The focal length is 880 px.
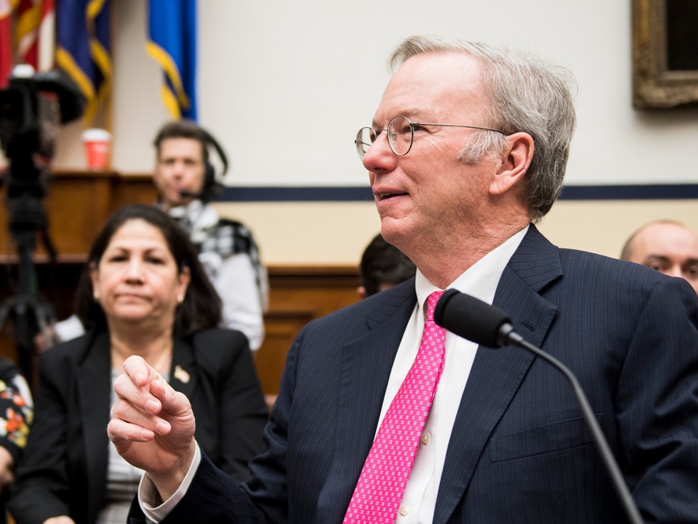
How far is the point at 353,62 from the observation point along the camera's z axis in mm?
4555

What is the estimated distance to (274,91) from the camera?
15.0ft

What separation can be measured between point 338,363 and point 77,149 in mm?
3364

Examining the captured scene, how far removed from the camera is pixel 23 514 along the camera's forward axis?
226 cm

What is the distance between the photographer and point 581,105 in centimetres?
443

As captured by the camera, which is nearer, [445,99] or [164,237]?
[445,99]

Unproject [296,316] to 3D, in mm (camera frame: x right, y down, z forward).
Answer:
(-263, 275, 4431)

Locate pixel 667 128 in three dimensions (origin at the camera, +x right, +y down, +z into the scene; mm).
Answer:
(1590, -665, 4358)

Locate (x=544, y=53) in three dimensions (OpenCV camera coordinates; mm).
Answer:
(972, -1034, 4350)

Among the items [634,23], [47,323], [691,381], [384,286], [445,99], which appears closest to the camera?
[691,381]

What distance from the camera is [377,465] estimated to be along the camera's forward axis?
1.45m

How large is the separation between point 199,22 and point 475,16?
1438 millimetres

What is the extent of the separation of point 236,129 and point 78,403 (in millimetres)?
2373

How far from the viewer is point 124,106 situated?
464 centimetres

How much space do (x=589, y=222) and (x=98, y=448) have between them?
280 cm

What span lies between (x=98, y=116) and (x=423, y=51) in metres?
3.33

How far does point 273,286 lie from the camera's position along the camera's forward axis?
445cm

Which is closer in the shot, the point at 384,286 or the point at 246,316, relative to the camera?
the point at 384,286

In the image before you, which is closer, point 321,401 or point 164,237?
point 321,401

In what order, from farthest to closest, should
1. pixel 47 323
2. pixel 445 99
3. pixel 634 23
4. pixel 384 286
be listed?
pixel 634 23, pixel 47 323, pixel 384 286, pixel 445 99

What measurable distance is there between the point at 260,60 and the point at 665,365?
363cm

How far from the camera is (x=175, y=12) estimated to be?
4.45m

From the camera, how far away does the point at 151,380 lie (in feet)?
4.42
